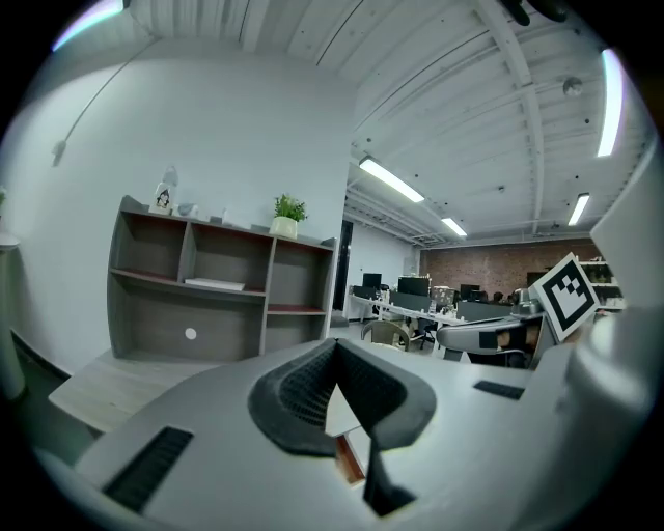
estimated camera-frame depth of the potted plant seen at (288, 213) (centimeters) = 57
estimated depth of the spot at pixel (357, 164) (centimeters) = 190
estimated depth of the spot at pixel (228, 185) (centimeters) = 56
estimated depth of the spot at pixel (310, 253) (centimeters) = 74
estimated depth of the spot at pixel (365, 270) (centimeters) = 425
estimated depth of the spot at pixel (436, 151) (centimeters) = 158
